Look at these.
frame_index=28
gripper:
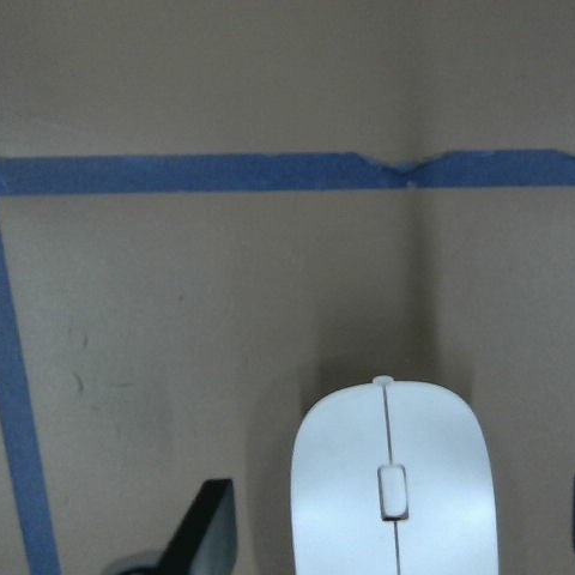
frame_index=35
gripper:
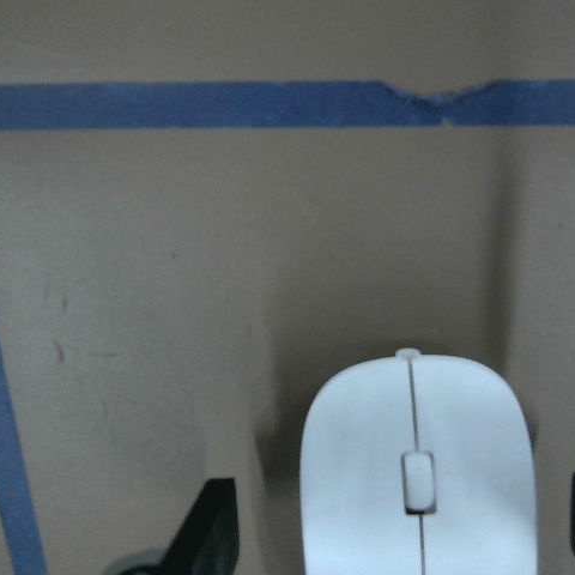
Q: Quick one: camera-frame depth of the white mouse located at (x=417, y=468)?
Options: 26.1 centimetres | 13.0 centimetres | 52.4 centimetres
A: 13.0 centimetres
